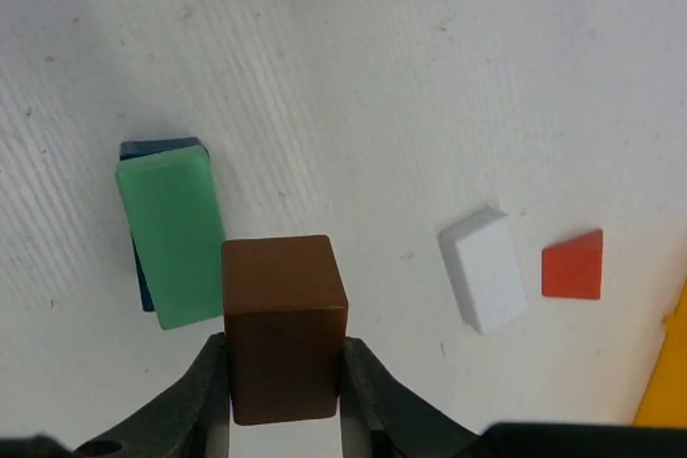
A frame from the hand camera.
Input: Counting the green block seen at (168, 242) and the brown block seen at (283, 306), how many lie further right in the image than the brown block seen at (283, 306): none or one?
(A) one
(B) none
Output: B
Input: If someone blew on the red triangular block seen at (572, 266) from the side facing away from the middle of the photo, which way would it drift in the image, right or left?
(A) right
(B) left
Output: B
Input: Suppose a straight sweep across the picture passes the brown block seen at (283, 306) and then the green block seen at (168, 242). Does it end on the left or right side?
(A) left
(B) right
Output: A
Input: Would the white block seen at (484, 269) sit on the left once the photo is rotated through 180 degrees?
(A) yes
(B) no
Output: A
